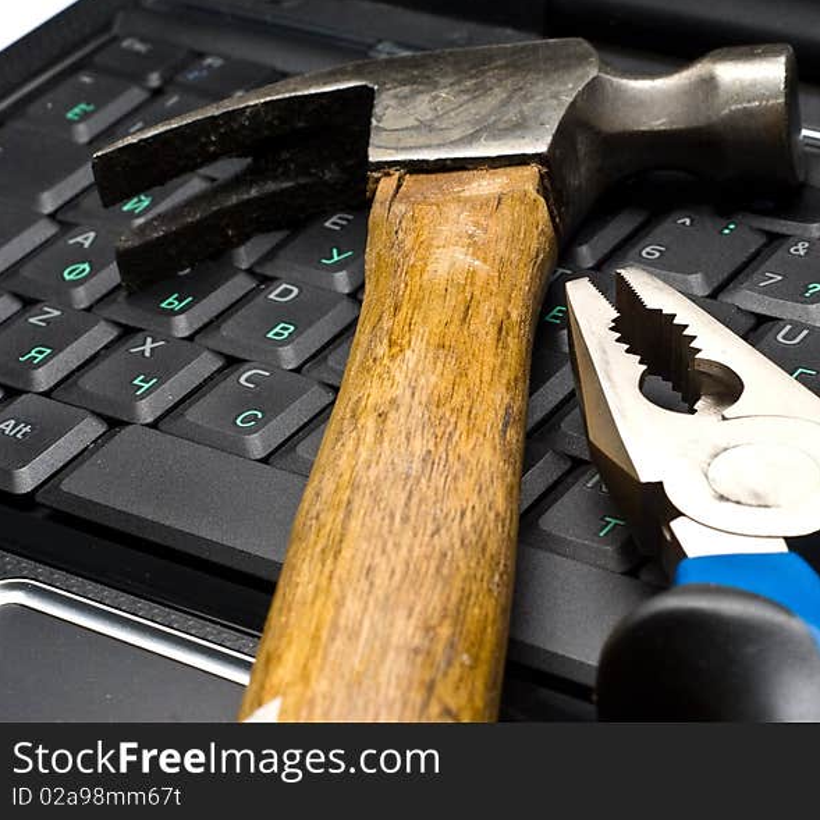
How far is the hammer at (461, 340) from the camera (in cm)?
55.7
